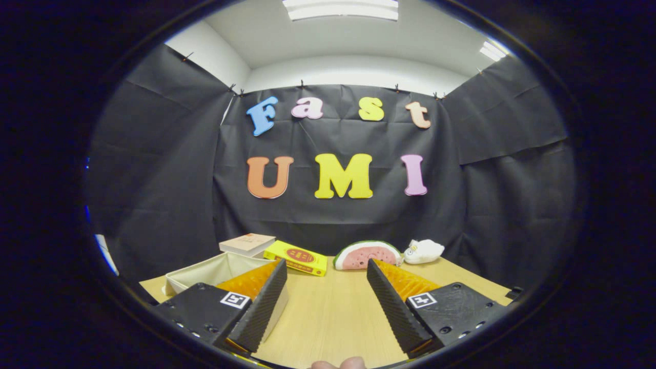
Prompt: Kindly provide the distance between the pink-and-green watermelon toy seen at (366, 254) and the white plush toy seen at (424, 251).
(a) 5.3 inches
(b) 2.6 inches
(c) 1.3 inches
(d) 10.8 inches
Response: d

Prompt: How far apart, point to point, are the yellow box seen at (297, 258) and the pale book seen at (248, 243)?
(a) 6.1 inches
(b) 10.0 inches
Response: b

Prompt: What's the range from the camera to the pink-and-green watermelon toy seen at (366, 254)?
(a) 41.9 inches
(b) 25.2 inches
Response: b

Prompt: Figure out whether point (203, 120) or the white plush toy seen at (424, 251) is nearer the camera.
(a) point (203, 120)
(b) the white plush toy seen at (424, 251)
Response: b

Prompt: Say the depth of the yellow box seen at (297, 258).
(a) 41.7 inches
(b) 8.5 inches
(c) 24.5 inches
(d) 14.4 inches
Response: c

Prompt: Report the depth value at the pale book seen at (248, 243).
(a) 26.0 inches
(b) 12.4 inches
Response: a

Prompt: From where this photo was taken, how far away is point (300, 138)?
(a) 42.0 inches
(b) 24.2 inches
Response: a

Prompt: When you look at this picture and think about how far things are from the camera, which would you say is nearer, point (407, 256) or point (342, 150)?
(a) point (407, 256)
(b) point (342, 150)
Response: a

